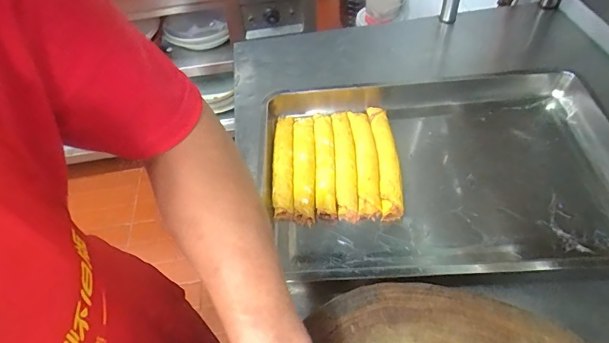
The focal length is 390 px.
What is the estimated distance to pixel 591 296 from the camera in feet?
1.814

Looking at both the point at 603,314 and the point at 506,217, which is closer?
the point at 603,314

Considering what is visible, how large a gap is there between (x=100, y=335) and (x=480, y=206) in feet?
1.938

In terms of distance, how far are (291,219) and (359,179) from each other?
128 mm

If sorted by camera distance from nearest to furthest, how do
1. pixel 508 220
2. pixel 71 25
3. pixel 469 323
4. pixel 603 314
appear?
pixel 71 25 → pixel 469 323 → pixel 603 314 → pixel 508 220

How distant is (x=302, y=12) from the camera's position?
1.328 m

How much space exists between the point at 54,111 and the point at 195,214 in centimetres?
12.5

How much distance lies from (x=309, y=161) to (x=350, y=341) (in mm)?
329

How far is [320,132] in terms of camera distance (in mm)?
713

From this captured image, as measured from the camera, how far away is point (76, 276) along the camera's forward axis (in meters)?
0.270

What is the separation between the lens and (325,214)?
0.622 metres

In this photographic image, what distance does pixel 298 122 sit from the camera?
0.737 m

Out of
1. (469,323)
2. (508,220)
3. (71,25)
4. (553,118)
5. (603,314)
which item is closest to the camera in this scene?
(71,25)

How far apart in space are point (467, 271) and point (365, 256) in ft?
0.460

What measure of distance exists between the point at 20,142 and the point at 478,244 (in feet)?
1.853

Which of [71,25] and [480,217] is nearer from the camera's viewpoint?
[71,25]

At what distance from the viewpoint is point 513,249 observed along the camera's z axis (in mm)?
592

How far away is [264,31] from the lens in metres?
1.344

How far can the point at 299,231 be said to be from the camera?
621 mm

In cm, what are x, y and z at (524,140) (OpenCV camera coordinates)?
(41.2, -5.9, 73.8)

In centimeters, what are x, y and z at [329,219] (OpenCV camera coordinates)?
(3.9, 7.6, 62.6)

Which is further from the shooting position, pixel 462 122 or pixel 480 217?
pixel 462 122

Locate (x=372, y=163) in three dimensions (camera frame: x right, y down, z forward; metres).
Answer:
(0.114, -0.013, 0.662)
